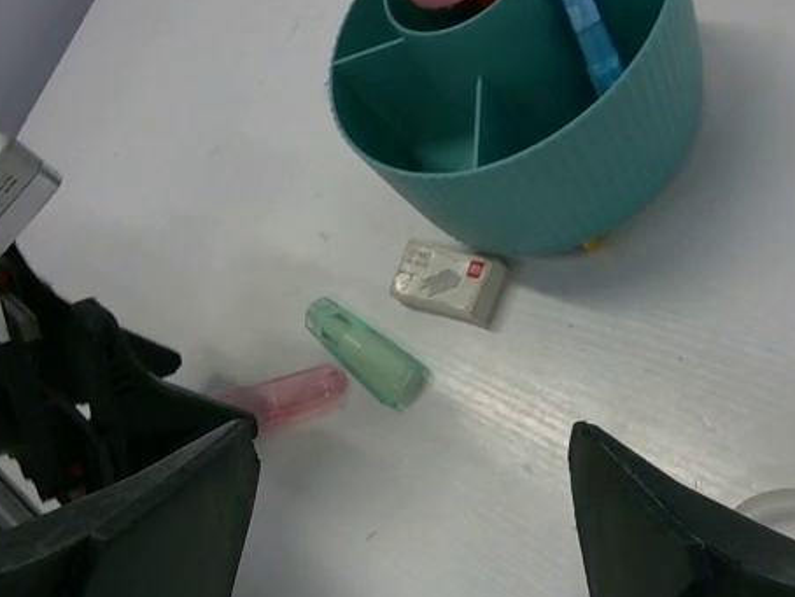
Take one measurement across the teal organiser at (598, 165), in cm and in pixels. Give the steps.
Physical size ≈ 15.3 cm
Edge pixels: (330, 96), (701, 96)
Size in the image = 701 − 330 = 371 px
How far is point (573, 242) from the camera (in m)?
0.30
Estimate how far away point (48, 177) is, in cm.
24.1
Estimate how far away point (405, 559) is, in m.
0.31
